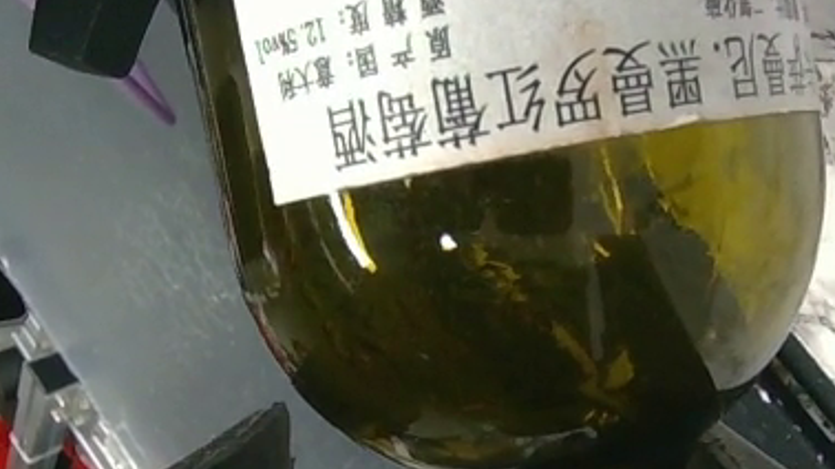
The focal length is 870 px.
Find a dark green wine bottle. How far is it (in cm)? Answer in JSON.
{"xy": [529, 326], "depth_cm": 9.9}
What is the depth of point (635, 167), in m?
0.097
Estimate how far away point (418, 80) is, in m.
0.096
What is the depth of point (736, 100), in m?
0.102
